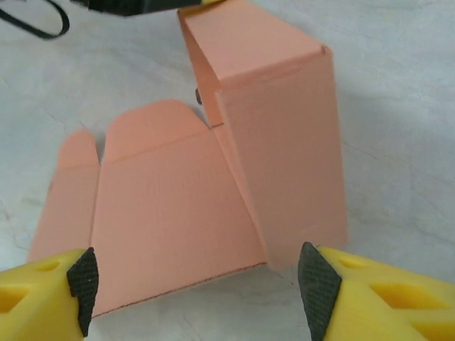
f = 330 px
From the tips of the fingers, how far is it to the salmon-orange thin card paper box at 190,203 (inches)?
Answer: 5.4
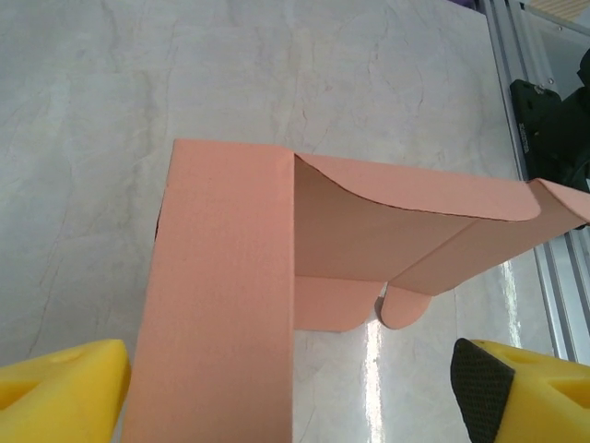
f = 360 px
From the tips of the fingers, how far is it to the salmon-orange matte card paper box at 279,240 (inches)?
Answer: 1.4
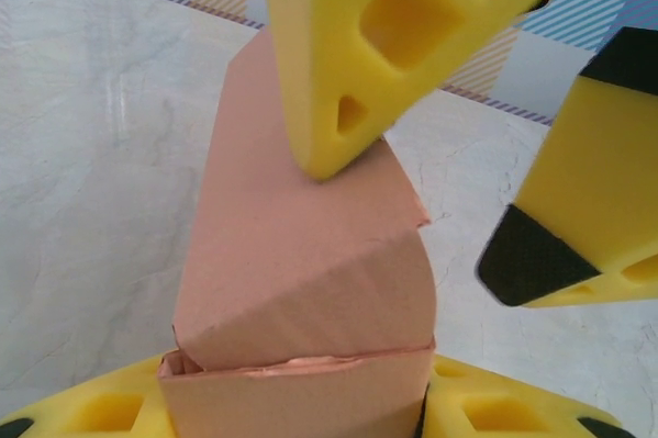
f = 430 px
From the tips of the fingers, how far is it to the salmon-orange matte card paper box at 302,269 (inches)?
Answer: 1.8
